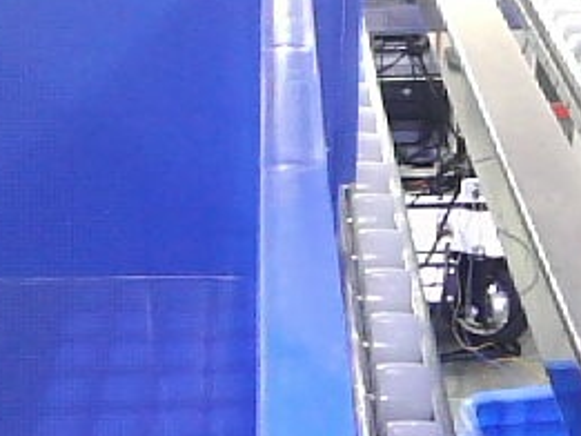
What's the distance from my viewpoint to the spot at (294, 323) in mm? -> It's 195 mm away.
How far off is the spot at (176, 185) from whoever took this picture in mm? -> Close to 448 mm.
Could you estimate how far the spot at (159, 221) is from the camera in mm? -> About 456 mm.
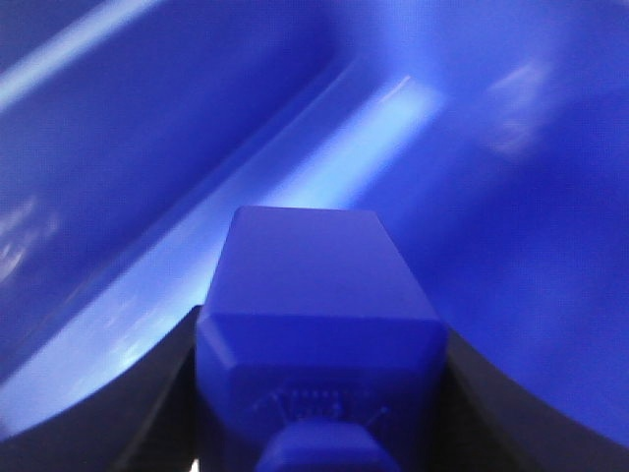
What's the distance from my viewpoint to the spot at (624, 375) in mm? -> It's 287 mm away.
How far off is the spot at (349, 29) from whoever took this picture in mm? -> Close to 449 mm.
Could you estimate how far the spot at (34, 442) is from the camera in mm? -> About 66 mm.
